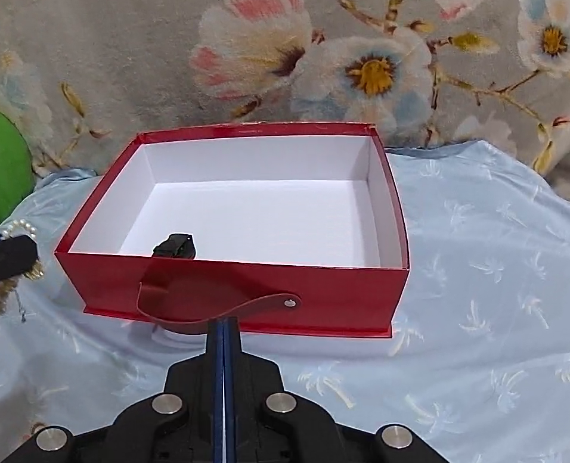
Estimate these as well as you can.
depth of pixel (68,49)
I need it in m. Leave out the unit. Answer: 0.447
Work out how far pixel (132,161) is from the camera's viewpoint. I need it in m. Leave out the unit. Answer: 0.464
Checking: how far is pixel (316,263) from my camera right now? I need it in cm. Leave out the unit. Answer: 40.4
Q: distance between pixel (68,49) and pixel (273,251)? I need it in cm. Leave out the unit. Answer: 43.9
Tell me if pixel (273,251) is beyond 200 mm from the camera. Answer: yes
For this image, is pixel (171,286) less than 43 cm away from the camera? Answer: yes
